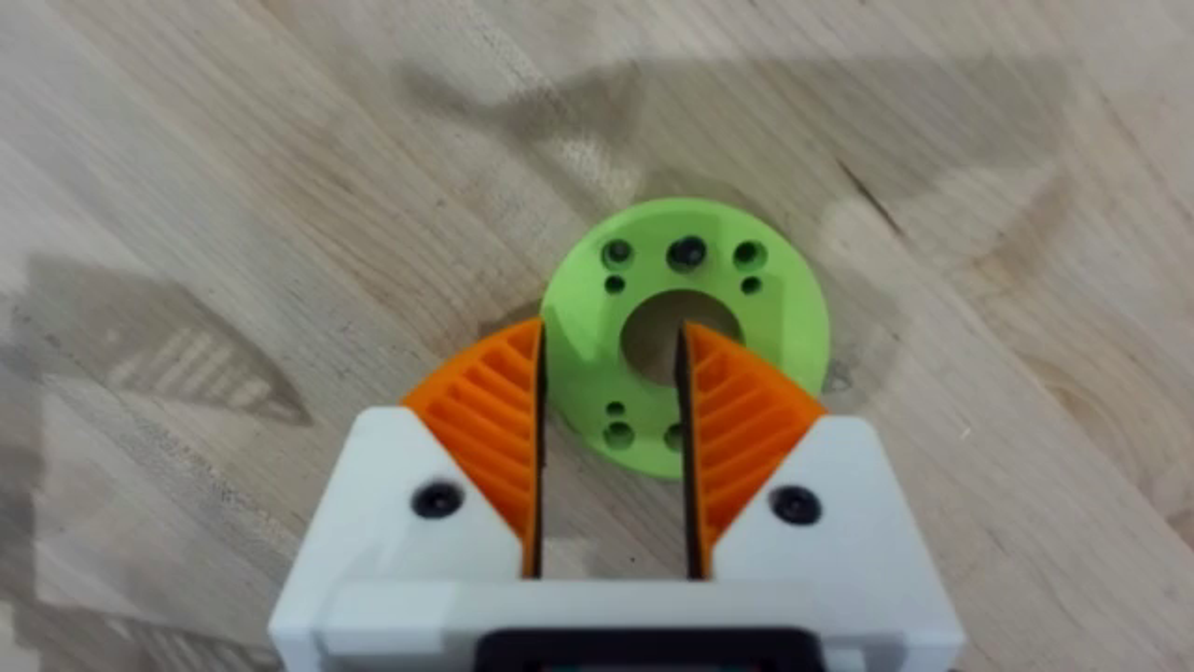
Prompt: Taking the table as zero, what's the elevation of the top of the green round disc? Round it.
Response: 4 cm

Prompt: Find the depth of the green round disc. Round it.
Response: 18 cm

